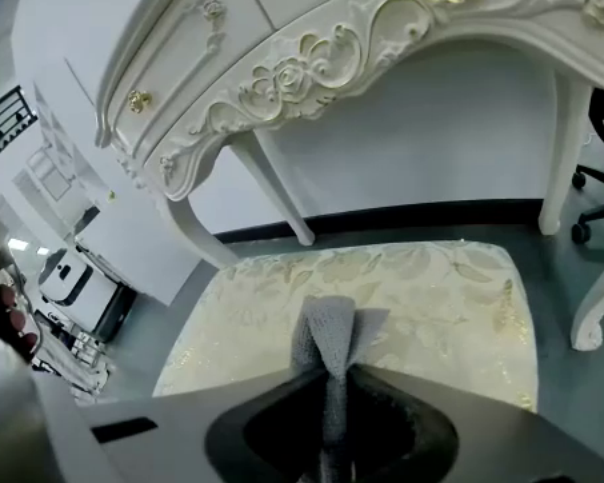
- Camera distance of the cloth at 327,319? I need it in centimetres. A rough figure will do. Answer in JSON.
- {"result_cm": 10}
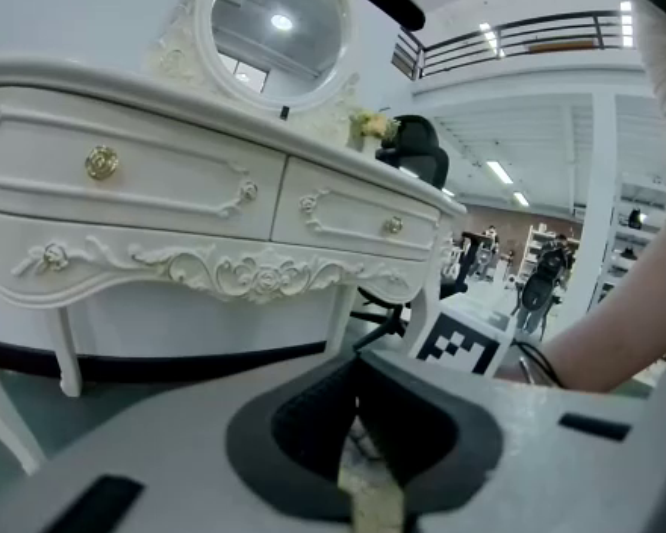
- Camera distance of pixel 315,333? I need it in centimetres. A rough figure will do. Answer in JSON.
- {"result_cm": 99}
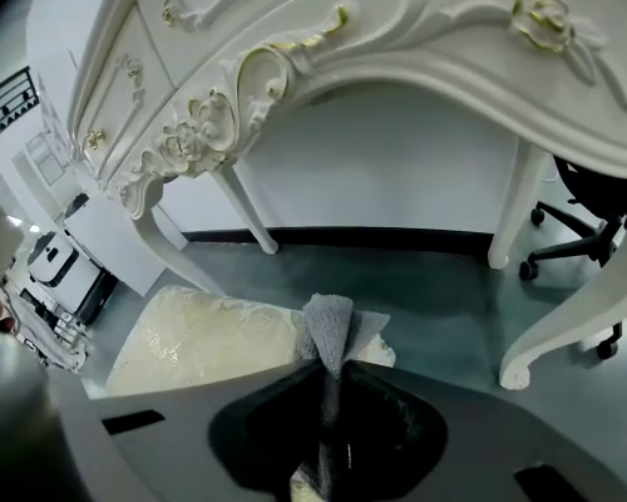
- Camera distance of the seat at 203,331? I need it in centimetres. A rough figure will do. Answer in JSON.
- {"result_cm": 16}
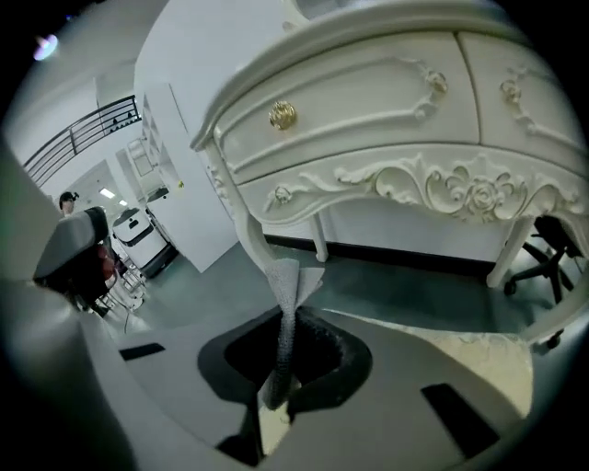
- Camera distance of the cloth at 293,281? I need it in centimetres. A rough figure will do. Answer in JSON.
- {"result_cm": 11}
